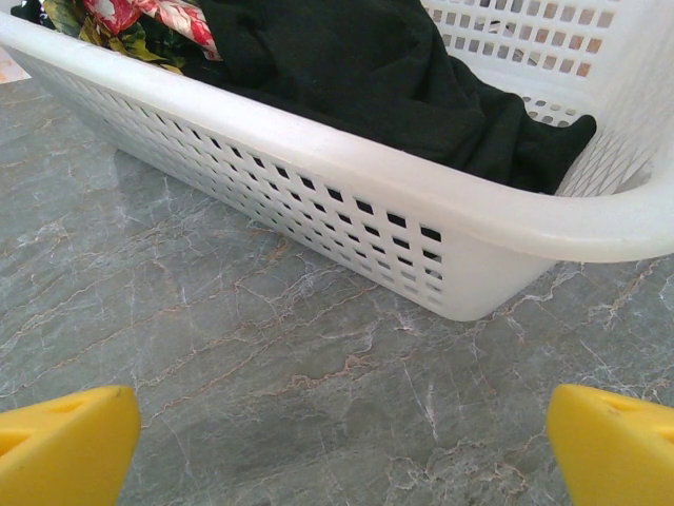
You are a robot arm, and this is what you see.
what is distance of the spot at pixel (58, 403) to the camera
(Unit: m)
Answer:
~0.080 m
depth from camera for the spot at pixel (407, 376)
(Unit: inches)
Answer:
~6.5 in
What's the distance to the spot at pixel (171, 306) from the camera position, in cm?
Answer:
~19.5 cm
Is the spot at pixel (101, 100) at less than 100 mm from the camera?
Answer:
no
